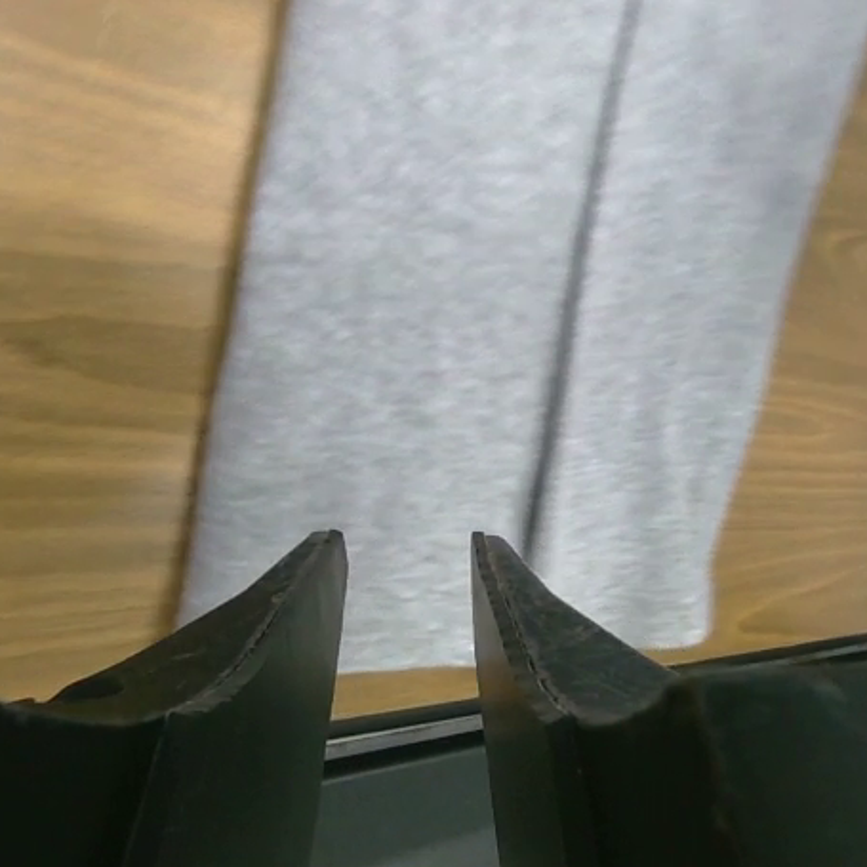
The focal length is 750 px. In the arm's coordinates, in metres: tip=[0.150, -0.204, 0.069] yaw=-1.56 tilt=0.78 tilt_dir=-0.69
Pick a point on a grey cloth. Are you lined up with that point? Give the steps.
Grey cloth: pixel (454, 180)
Where the gripper would land if lowered vertically: (289, 466)
Offset right in the picture ≈ 0.051 m
Offset up in the picture ≈ 0.072 m
Picture right, in the arm's axes = (cos(yaw), sin(yaw)) = (cos(-1.56), sin(-1.56)) = (0.011, -1.000)
Picture up, in the arm's axes = (-sin(yaw), cos(yaw)) = (1.000, 0.011)
Move = offset right · picture right + offset up · picture up = 0.051 · (0.011, -1.000) + 0.072 · (1.000, 0.011) = (0.073, -0.050) m
New position = tip + move = (0.150, -0.204) + (0.073, -0.050) = (0.223, -0.254) m
Length of the move = √(0.073² + (-0.050)²) = 0.088 m
Lined up (within 0.02 m)? 0.088 ≥ 0.02, so no
